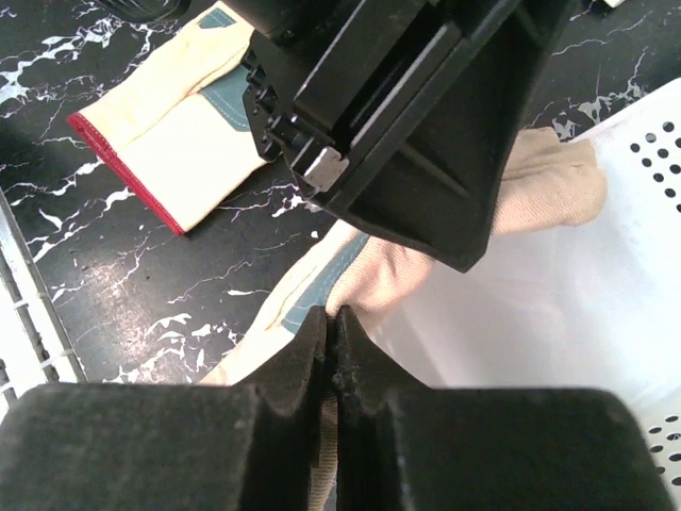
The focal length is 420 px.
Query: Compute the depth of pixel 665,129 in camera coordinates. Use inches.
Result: About 11.9 in.
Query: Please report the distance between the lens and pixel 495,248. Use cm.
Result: About 32.9 cm.
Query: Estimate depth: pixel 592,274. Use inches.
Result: About 13.0 in.
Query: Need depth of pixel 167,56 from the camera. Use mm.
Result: About 327 mm.
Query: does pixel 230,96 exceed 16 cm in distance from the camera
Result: Yes.
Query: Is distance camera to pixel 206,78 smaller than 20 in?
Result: Yes.
